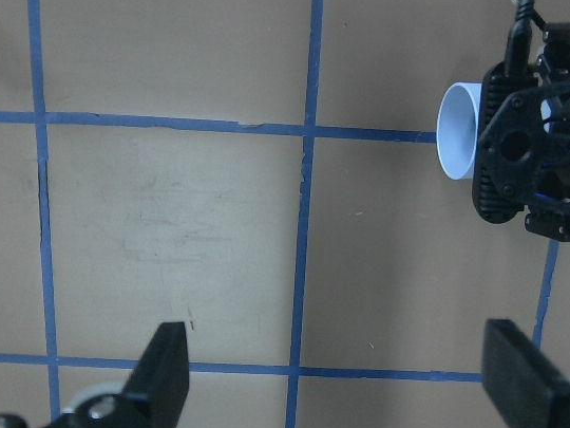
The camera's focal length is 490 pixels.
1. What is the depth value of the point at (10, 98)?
44.1 cm
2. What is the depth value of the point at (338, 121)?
44.1 cm
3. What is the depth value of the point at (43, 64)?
43.4 cm
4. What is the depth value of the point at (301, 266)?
47.3 cm
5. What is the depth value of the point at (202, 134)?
44.6 cm
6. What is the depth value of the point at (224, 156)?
45.0 cm
